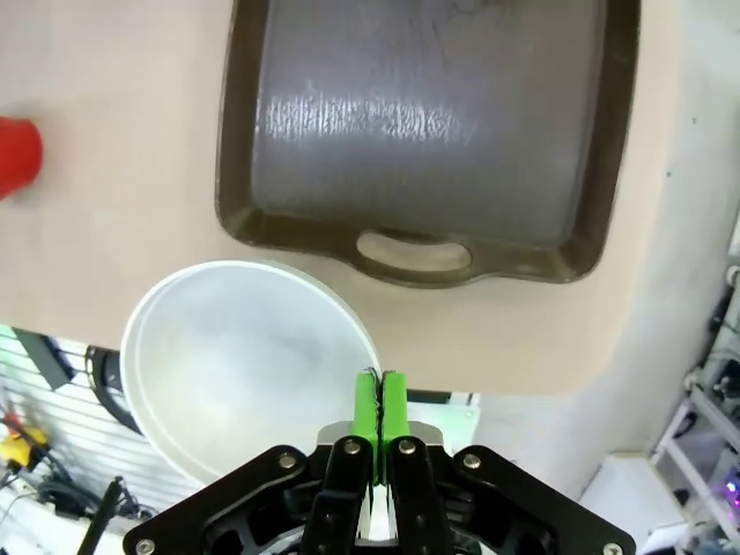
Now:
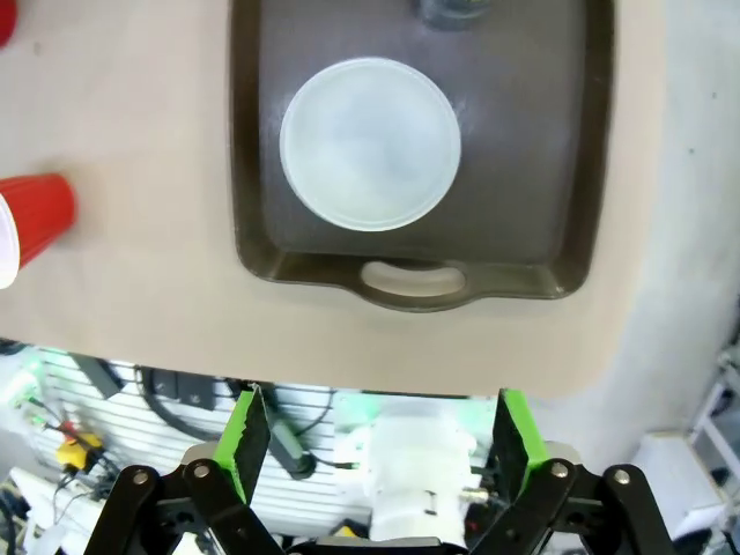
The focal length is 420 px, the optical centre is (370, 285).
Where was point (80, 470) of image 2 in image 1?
[23, 467]
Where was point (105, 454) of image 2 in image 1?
[51, 452]
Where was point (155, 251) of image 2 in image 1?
[122, 209]
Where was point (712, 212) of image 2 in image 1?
[684, 234]
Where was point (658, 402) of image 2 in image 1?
[622, 423]
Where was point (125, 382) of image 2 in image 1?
[75, 371]
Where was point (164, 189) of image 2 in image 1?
[141, 137]
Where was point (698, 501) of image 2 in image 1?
[662, 520]
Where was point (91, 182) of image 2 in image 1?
[61, 128]
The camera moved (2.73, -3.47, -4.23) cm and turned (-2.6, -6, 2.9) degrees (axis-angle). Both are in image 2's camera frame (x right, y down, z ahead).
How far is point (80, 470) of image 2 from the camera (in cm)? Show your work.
Match in image 1: (23, 467)
Lens distortion: too large to triangulate
Estimated depth ≈ 64.1 cm
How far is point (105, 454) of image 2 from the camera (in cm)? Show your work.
Match in image 1: (51, 452)
Lens distortion: too large to triangulate
Estimated depth ≈ 71.7 cm
